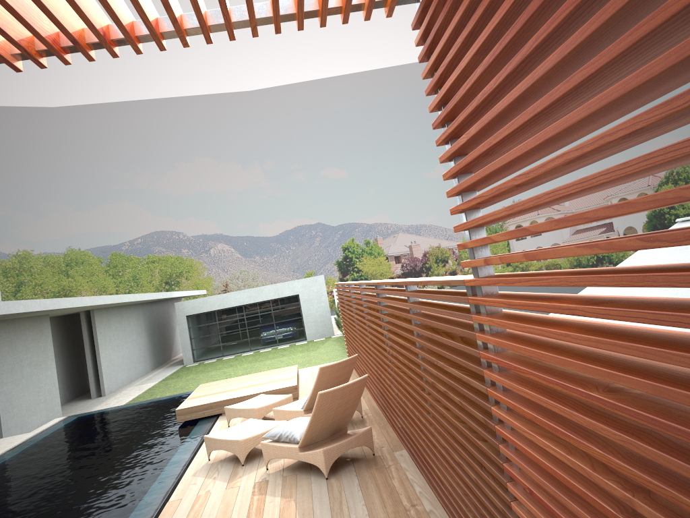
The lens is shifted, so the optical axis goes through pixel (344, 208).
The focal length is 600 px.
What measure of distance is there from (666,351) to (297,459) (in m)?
5.25

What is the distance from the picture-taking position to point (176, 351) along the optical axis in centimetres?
3224

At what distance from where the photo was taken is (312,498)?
524 centimetres

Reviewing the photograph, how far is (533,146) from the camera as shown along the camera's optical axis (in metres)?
1.81

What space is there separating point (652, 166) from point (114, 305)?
2176 cm

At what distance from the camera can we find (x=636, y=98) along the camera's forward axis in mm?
1372

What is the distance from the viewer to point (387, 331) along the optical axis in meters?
6.09

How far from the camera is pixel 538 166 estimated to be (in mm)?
1802

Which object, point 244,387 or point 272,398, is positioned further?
point 244,387

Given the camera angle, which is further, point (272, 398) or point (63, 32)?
point (272, 398)

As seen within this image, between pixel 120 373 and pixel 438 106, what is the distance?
22413mm

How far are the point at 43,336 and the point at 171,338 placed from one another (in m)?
15.6

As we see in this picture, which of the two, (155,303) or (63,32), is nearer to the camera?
(63,32)

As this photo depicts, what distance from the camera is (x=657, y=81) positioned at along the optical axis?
1244mm

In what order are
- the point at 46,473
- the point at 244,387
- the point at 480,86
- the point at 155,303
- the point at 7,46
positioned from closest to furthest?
the point at 480,86, the point at 7,46, the point at 46,473, the point at 244,387, the point at 155,303

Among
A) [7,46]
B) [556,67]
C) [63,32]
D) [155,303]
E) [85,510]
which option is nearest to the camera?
[556,67]

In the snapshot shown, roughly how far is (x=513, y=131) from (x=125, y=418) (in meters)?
11.2

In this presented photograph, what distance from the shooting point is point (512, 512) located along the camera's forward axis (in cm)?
281

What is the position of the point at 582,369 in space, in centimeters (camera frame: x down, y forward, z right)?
(47, 175, 70)

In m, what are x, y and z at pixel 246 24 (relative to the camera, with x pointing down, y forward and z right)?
(-0.88, 2.83, -0.47)

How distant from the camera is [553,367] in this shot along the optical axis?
216cm

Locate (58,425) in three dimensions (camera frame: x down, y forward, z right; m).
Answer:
(4.36, 12.01, -5.78)

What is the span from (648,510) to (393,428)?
18.7ft
